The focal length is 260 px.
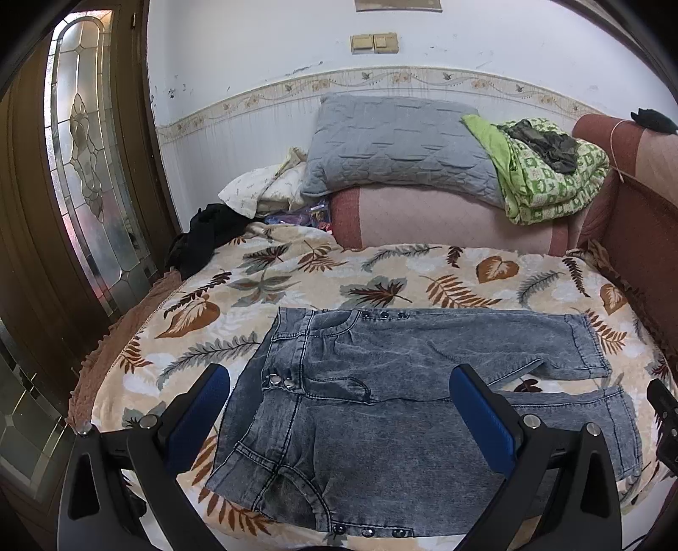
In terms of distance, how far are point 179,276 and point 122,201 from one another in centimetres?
56.2

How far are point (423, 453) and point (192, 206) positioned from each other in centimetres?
139.5

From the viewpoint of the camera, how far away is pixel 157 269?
1025 mm

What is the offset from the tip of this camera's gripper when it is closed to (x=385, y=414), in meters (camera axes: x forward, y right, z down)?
(0.162, 0.059, 0.117)

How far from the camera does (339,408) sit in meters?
0.309

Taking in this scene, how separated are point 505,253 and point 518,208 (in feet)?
0.449

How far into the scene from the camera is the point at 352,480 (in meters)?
0.226

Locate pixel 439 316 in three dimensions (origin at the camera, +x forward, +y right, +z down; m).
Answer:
(0.444, 0.183, 0.045)

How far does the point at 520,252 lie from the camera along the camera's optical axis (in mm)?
636

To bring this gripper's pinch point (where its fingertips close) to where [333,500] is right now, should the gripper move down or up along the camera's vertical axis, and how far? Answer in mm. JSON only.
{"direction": "down", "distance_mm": 185}

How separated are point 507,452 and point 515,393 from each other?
33.6 centimetres

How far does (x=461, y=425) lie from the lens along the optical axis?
26.9 centimetres

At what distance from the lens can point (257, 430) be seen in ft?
0.949

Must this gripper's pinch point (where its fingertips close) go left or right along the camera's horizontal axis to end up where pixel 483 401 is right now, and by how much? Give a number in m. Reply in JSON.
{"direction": "right", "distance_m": 0.054}

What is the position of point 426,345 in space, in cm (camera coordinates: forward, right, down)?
(39.9, 14.3, 8.6)

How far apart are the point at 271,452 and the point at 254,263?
1.714 ft

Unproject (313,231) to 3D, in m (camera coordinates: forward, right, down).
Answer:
(0.768, -0.074, -0.181)

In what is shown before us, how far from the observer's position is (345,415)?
299 mm

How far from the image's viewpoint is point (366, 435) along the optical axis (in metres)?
0.269

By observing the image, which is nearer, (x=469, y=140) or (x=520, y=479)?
(x=520, y=479)

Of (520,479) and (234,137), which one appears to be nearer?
(520,479)

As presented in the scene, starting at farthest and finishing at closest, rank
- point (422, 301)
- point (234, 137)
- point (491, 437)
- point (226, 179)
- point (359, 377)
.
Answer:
point (226, 179) → point (234, 137) → point (422, 301) → point (359, 377) → point (491, 437)

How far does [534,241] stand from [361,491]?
31.17 inches

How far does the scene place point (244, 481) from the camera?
0.754 feet

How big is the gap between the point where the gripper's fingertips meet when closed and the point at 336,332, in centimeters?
29.6

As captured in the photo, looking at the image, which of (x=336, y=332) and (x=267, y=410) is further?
(x=336, y=332)

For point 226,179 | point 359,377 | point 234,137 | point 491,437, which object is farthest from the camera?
point 226,179
